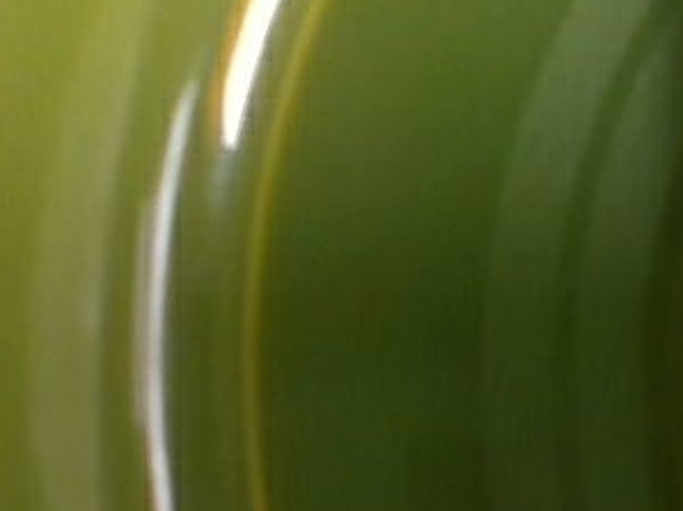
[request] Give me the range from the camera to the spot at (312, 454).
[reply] It's roughly 0.107 metres from the lens.
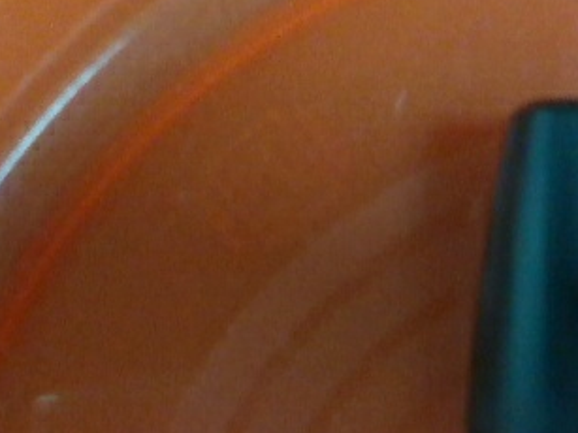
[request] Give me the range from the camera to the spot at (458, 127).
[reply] It's roughly 0.112 metres from the lens.
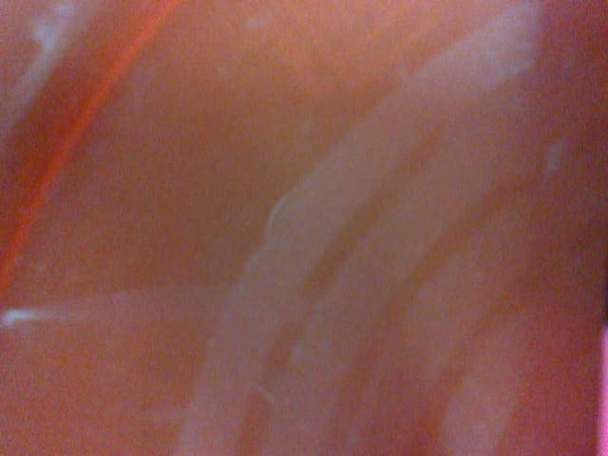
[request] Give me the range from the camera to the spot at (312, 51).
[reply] It's roughly 0.050 metres from the lens.
